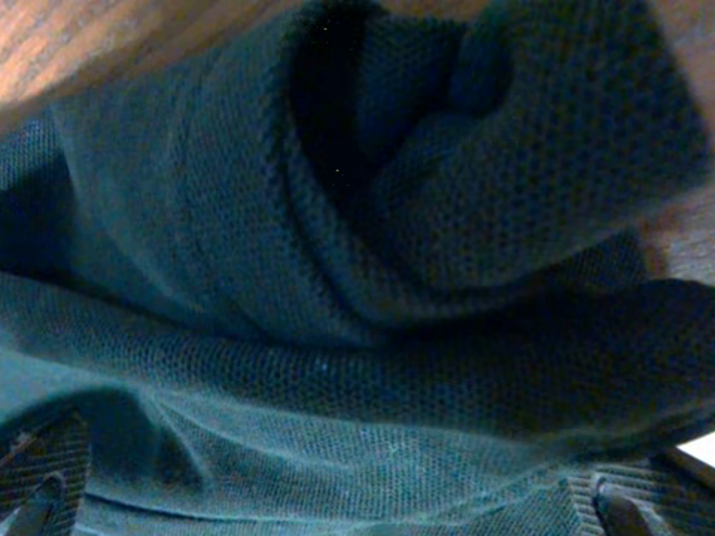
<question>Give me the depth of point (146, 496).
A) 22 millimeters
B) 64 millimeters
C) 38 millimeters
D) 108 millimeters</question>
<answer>D) 108 millimeters</answer>
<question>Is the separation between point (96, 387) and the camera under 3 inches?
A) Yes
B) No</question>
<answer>B) No</answer>
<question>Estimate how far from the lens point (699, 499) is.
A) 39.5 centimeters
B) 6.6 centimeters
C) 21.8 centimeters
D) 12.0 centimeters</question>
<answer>B) 6.6 centimeters</answer>
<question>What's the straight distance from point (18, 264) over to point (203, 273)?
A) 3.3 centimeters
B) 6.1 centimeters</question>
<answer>B) 6.1 centimeters</answer>
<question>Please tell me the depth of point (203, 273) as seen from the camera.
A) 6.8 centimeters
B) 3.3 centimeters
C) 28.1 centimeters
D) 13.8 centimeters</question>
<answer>A) 6.8 centimeters</answer>
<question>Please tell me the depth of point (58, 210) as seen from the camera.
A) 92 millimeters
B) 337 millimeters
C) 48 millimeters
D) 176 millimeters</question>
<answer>A) 92 millimeters</answer>
